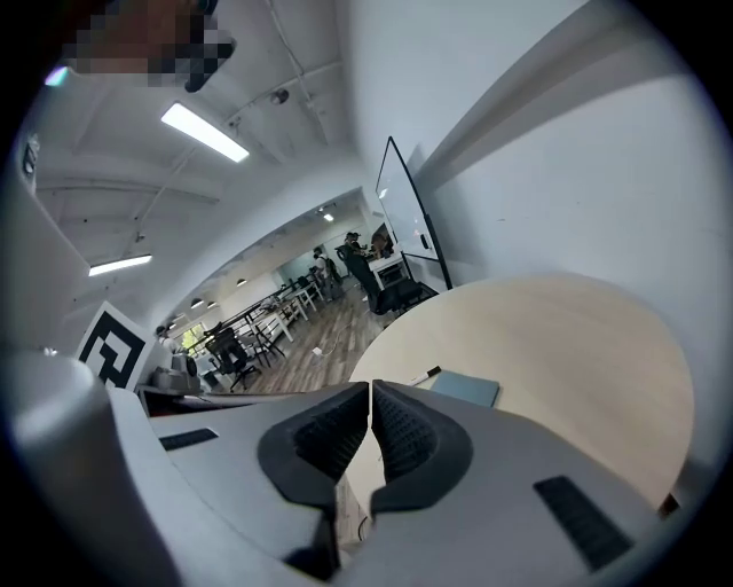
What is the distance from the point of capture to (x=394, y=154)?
101.2 cm

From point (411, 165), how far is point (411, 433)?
62.98 inches

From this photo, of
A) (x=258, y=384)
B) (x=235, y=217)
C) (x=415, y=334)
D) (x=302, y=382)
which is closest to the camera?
(x=415, y=334)

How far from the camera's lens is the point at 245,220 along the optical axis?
286.2cm

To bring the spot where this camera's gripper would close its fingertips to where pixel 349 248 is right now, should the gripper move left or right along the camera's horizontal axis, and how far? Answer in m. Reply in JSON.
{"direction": "left", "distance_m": 0.202}

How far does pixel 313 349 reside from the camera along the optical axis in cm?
284.2

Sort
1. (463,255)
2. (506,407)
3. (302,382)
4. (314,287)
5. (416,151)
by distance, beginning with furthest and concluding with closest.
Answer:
1. (314,287)
2. (302,382)
3. (463,255)
4. (416,151)
5. (506,407)

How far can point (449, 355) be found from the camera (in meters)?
0.481

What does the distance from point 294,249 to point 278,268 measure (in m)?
0.810

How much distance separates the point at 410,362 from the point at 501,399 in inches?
11.35

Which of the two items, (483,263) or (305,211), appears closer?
(483,263)

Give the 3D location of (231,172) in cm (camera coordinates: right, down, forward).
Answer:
(-260.6, -235.9, 235.4)

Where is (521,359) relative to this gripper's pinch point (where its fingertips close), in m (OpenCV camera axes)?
(0.384, 0.101, 0.230)

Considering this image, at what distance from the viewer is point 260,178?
267.2 cm

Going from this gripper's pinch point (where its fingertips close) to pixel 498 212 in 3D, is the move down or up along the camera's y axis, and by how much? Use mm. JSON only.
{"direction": "up", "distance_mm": 521}

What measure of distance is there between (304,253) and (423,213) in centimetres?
443.0

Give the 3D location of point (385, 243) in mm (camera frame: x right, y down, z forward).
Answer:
(321, -1090, 3447)

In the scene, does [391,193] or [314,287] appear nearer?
[391,193]

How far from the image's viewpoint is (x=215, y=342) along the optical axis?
2.202 meters

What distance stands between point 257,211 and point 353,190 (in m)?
1.908

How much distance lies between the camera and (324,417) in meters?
0.065

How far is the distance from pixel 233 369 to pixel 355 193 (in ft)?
12.710

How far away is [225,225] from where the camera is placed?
284.2cm

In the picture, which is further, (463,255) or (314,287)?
(314,287)

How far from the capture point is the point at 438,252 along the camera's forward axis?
3.666 ft

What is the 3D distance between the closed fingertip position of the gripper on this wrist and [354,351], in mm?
2285

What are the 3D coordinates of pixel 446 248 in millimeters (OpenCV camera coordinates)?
(775, -496, 1646)
